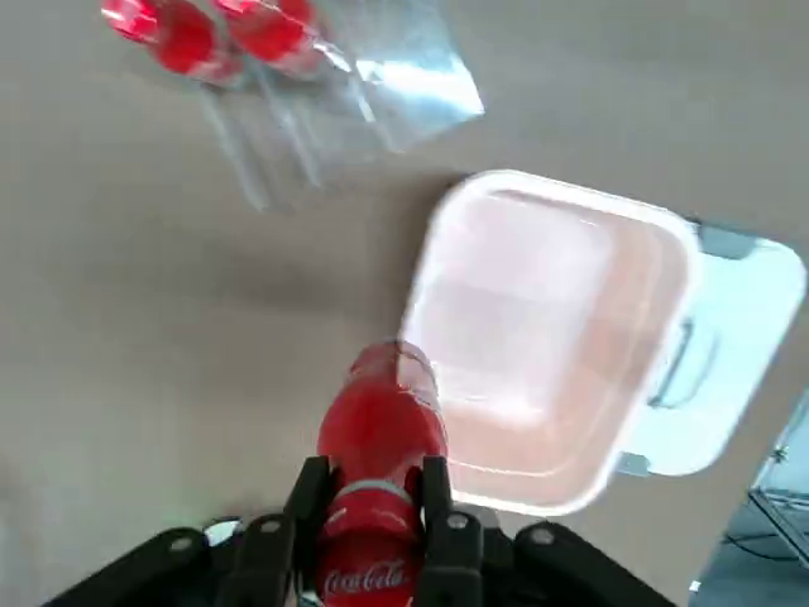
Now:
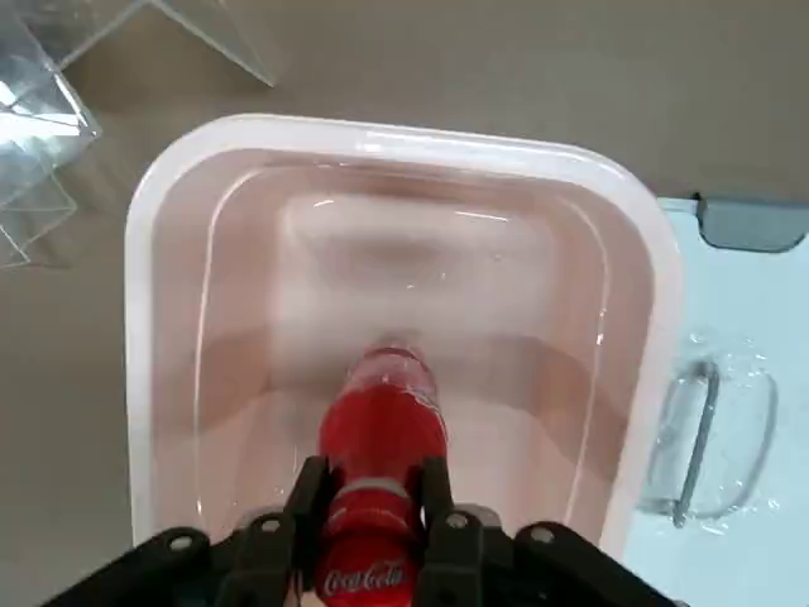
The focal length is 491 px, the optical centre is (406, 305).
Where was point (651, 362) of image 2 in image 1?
[677, 312]
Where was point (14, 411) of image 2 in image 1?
[236, 311]
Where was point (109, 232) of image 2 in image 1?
[329, 198]
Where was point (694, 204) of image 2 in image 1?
[697, 226]
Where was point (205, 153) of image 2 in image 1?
[489, 189]
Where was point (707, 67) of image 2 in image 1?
[718, 147]
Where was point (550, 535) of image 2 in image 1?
on the gripper
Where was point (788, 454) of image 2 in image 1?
[719, 374]
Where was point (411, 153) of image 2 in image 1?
[590, 203]
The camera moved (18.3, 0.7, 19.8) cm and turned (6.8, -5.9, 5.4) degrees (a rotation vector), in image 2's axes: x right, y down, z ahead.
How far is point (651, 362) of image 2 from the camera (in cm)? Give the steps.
Same point in image 1: (677, 312)
Lens distortion: small
Corrected for the turn = (677, 312) rotated by (-6.8, 5.9, -5.4) degrees = (751, 343)
Shift in x = 751 - 651 = 100 px
Pixels from centre = 751 - 406 = 345 px
Depth = (focal length * move right - pixels from centre * move ahead) / shift = (491 * 18.3 - 345 * 19.8) / 100 = (8985.3 - 6831) / 100 = 2154.3 / 100 = 21.5 cm
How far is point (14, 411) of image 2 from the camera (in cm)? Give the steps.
Same point in image 1: (236, 311)
Lens distortion: small
Corrected for the turn = (236, 311) rotated by (-6.8, 5.9, -5.4) degrees = (293, 382)
Shift in x = 293 - 14 = 279 px
Pixels from centre = 293 - 406 = -113 px
Depth = (focal length * move right - pixels from centre * move ahead) / shift = (491 * 18.3 - (-113) * 19.8) / 279 = (8985.3 - (-2237.4)) / 279 = 11222.7 / 279 = 40.2 cm
